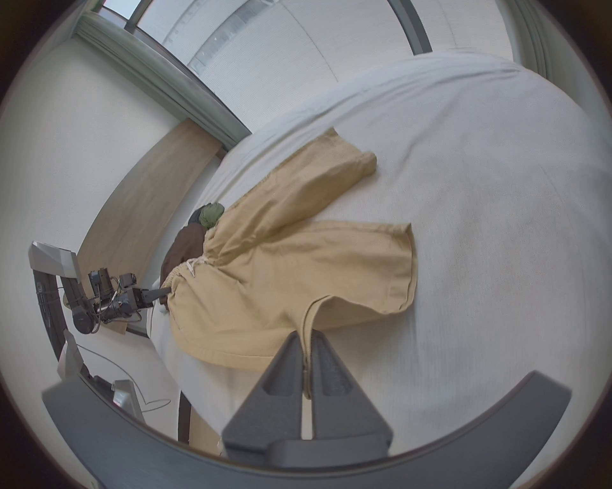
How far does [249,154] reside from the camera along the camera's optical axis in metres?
0.73

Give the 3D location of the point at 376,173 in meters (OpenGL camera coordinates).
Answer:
(0.109, 0.110, -0.232)

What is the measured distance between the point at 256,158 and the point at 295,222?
47.5 cm

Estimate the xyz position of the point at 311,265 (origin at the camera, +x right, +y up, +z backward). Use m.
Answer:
(0.008, -0.029, -0.223)

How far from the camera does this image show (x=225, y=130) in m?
1.07

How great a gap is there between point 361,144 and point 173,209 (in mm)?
1103

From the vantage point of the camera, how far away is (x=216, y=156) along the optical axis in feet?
3.97

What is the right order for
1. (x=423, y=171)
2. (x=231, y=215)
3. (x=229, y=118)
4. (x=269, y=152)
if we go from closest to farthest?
(x=423, y=171) → (x=231, y=215) → (x=269, y=152) → (x=229, y=118)

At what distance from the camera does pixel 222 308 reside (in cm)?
24.6

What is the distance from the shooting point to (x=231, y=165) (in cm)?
84.8

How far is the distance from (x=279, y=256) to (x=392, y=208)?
7.09 inches

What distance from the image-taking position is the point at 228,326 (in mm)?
219

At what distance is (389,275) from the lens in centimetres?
16.0

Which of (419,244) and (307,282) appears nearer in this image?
(419,244)

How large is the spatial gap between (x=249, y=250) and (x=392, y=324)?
269mm

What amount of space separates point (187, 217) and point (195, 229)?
61.5 cm

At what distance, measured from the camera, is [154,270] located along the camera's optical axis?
0.73m

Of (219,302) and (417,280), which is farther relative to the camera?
(219,302)

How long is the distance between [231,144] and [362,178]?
1.40 m

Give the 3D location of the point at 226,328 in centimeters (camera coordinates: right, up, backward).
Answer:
(-11.9, -12.6, -21.8)

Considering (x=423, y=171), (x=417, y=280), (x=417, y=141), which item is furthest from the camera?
(x=417, y=141)

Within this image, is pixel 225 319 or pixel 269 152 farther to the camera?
pixel 269 152

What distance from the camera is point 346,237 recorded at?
0.21 meters
